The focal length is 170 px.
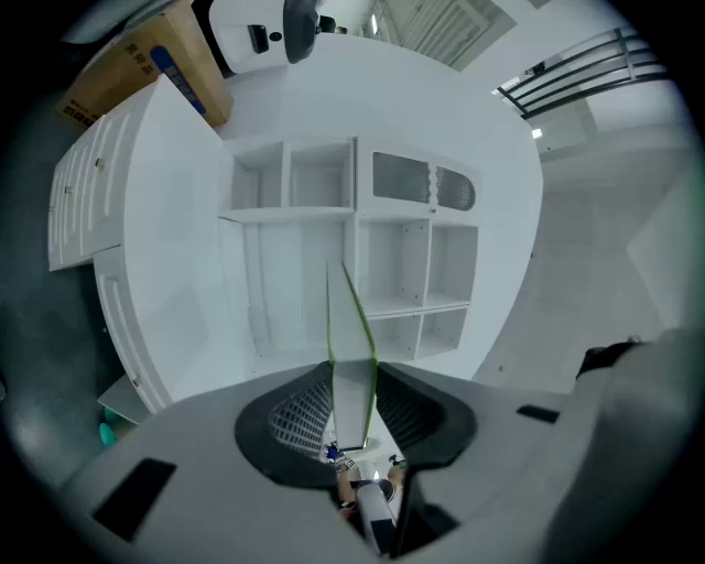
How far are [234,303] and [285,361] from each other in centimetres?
39.5

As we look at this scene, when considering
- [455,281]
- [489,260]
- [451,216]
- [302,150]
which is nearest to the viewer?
[302,150]

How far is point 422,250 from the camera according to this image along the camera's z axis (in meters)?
0.713

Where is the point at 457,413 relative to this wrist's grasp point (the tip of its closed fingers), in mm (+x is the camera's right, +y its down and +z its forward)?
(32, -3, -63)

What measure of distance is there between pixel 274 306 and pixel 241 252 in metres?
0.319

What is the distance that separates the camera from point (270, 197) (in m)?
0.697

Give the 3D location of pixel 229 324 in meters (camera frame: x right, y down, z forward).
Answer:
(-0.484, 0.171, 0.557)

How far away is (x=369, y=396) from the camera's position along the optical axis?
109 mm

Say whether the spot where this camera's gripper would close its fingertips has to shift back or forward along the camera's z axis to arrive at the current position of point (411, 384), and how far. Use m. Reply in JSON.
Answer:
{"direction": "back", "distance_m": 0.033}

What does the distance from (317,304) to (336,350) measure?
0.785 metres

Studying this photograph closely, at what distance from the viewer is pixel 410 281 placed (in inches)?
32.51

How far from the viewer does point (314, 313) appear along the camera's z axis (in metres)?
0.877

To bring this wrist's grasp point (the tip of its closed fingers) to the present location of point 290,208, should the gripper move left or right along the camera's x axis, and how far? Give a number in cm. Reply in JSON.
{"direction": "left", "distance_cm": 22.5}

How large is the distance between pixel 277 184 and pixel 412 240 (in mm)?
714

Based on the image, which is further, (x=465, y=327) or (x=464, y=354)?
(x=464, y=354)

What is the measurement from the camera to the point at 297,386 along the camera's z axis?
0.242 ft

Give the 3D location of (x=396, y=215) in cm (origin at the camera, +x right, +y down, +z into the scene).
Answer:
(17.2, -26.3, 62.6)

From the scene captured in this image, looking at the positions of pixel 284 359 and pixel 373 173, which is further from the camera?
pixel 284 359

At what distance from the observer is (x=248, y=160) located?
1.807ft

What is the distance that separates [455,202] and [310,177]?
69.4 centimetres

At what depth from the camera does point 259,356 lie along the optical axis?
31.28 inches

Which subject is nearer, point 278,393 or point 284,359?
point 278,393

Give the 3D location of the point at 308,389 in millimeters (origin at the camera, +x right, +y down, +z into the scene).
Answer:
(-23, 57, 77)

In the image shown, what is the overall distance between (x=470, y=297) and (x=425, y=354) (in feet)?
1.286

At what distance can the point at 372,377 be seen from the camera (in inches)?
4.20

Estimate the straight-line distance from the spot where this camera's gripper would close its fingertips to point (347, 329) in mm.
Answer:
25

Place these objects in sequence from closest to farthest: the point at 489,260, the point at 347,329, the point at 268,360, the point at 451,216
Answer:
1. the point at 347,329
2. the point at 451,216
3. the point at 268,360
4. the point at 489,260
